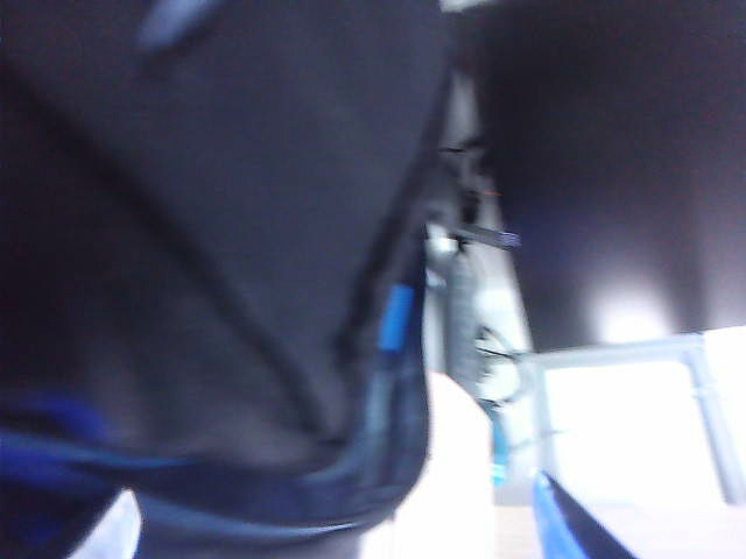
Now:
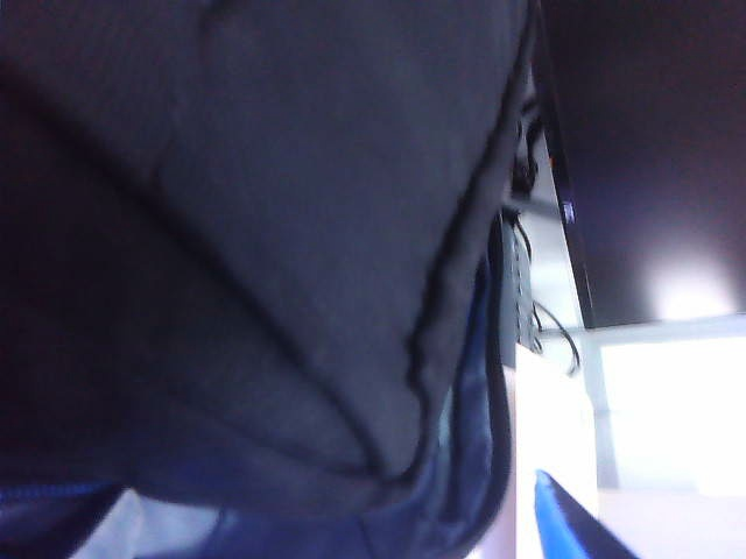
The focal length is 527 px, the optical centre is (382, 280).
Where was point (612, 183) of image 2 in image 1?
[551, 216]
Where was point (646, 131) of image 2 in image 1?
[579, 170]
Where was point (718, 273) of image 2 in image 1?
[649, 300]
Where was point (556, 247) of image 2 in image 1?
[506, 274]
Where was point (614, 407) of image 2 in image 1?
[561, 427]
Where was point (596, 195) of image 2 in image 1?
[537, 226]
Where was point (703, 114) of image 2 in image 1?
[628, 157]
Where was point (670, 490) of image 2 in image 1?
[610, 506]
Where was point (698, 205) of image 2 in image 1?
[628, 238]
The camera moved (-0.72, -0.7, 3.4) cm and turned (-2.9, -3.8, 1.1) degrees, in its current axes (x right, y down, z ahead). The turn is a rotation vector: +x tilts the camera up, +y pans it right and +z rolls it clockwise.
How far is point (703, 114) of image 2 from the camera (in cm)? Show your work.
Same point in image 1: (628, 157)
Lens distortion: small
Corrected for the turn = (628, 157) rotated by (2.9, 3.8, -1.1) degrees = (673, 118)
Parallax in x = 673 - 703 = -30 px
Pixels from centre = 673 - 382 = 291 px
Depth = (focal length * move right - pixels from centre * move ahead) / parallax = (527 * (-0.72) - 291 * 3.4) / (-30) = (-379.44 - 989.4) / (-30) = -1368.84 / (-30) = 45.6 cm
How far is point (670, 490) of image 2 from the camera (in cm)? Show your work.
Same point in image 1: (610, 506)
Lens distortion: small
Corrected for the turn = (610, 506) rotated by (2.9, 3.8, -1.1) degrees = (652, 477)
Parallax in x = 652 - 670 = -18 px
Pixels from centre = 652 - 382 = 270 px
Depth = (focal length * move right - pixels from centre * move ahead) / parallax = (527 * (-0.72) - 270 * 3.4) / (-18) = (-379.44 - 918) / (-18) = -1297.44 / (-18) = 72.1 cm
